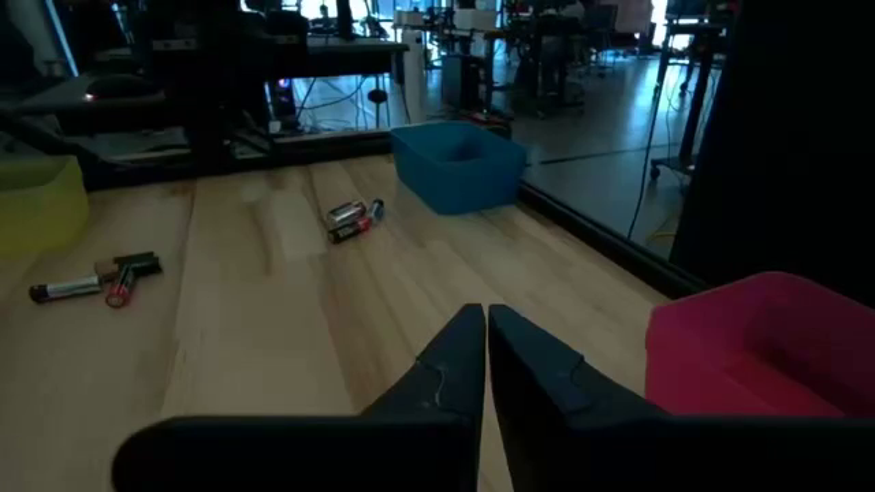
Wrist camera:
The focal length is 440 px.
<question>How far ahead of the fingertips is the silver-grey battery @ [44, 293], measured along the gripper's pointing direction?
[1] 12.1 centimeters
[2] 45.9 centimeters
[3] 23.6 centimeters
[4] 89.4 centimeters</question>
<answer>3</answer>
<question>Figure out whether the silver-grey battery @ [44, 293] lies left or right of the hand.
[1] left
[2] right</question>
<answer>1</answer>
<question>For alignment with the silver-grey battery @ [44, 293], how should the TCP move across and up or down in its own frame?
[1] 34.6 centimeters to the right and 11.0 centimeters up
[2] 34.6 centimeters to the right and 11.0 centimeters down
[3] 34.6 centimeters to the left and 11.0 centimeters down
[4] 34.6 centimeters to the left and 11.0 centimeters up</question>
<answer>3</answer>
